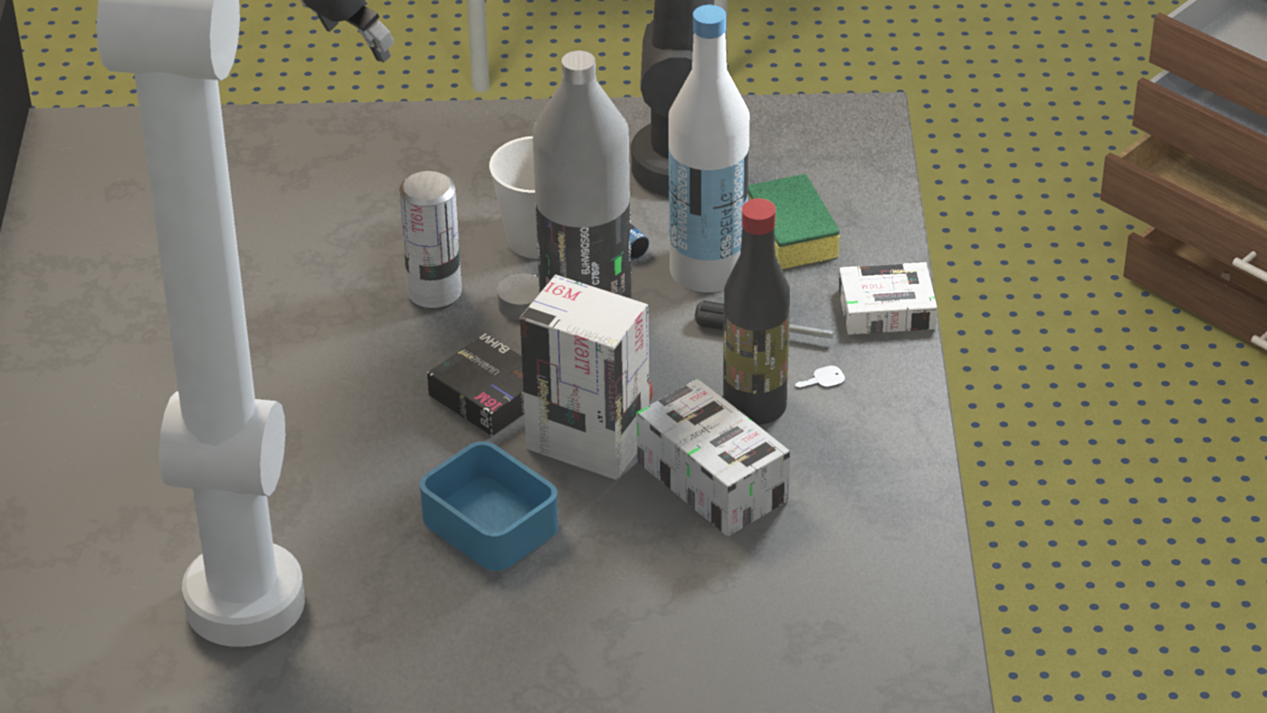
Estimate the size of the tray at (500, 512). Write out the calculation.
Actual size ≈ 12.1 cm
Edge pixels: (436, 466), (542, 543)
Size in the image = √((542 − 436)² + (543 − 466)²) = 131 px
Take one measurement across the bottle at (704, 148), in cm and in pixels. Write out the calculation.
Actual size ≈ 7.4 cm
Edge pixels: (669, 148), (747, 148)
Size in the image = 747 − 669 = 78 px
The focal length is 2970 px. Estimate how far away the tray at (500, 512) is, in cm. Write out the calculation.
Distance from the camera = focal length × actual size / size in the image = 2970 × 12.1 / 131 = 274.3 cm
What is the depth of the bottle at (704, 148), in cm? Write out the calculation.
Distance from the camera = focal length × actual size / size in the image = 2970 × 7.4 / 78 = 281.8 cm
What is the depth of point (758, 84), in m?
4.75
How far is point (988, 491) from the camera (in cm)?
402.9
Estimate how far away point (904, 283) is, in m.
2.86
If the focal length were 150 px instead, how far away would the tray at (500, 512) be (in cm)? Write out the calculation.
Distance from the camera = focal length × actual size / size in the image = 150 × 12.1 / 131 = 13.9 cm
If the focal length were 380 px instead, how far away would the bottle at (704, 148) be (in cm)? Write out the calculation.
Distance from the camera = focal length × actual size / size in the image = 380 × 7.4 / 78 = 36.1 cm
